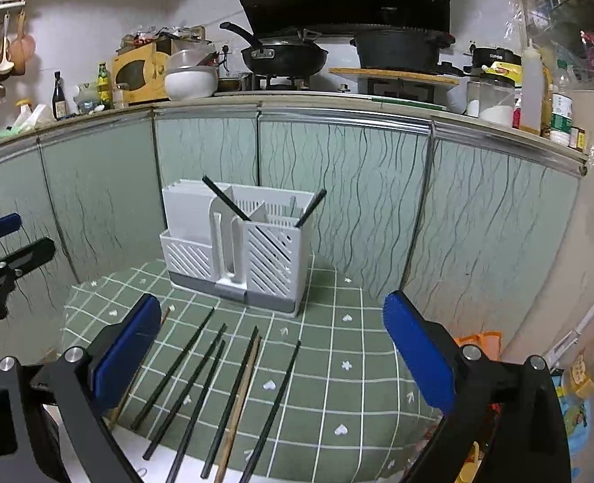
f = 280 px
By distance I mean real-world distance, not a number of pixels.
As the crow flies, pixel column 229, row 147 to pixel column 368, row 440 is 76.4 cm.
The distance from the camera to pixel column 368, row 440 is 25.5 cm.
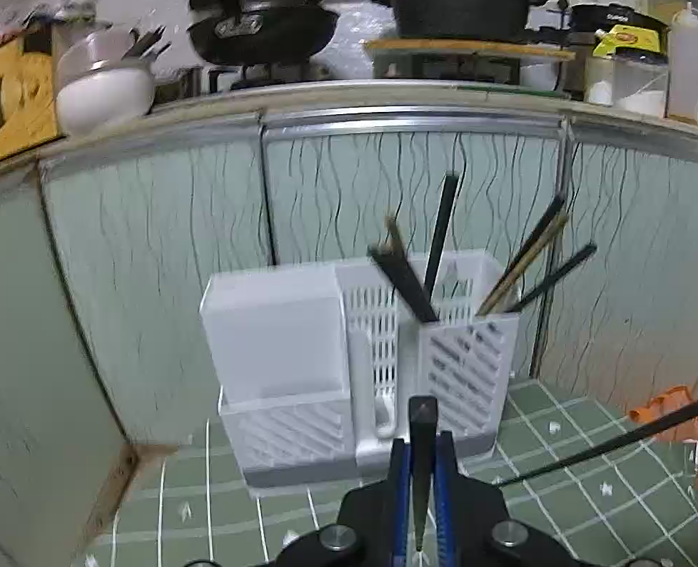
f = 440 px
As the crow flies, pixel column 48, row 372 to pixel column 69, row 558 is 35.9 cm.
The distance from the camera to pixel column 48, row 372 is 67.5 cm.
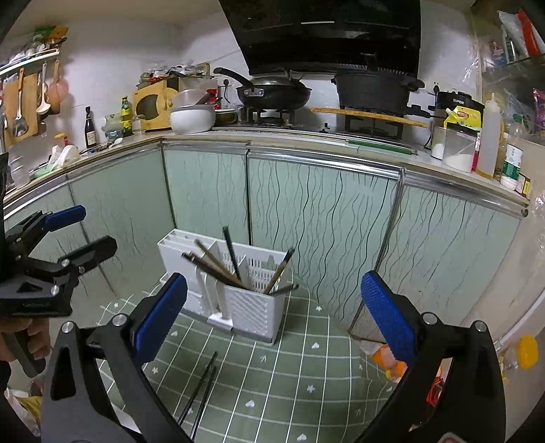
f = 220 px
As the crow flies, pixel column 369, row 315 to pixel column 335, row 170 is 52.1 cm.
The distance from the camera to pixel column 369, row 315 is 66.1 cm.
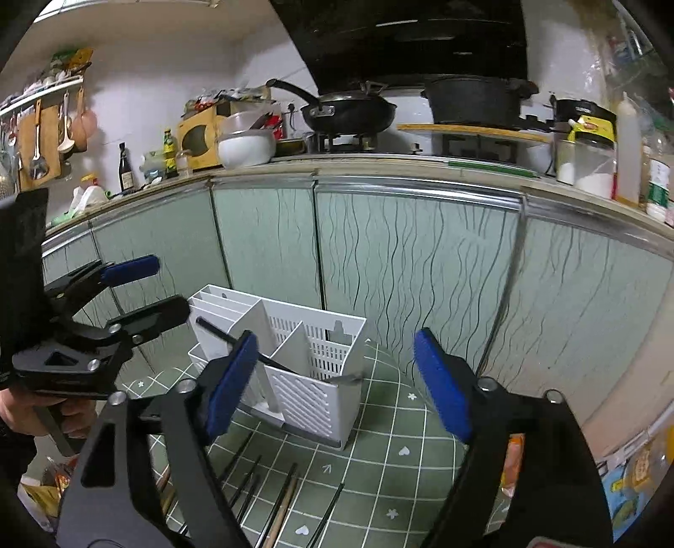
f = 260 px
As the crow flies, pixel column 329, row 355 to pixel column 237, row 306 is 13.1 cm.
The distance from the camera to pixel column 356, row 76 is 84.6 cm.
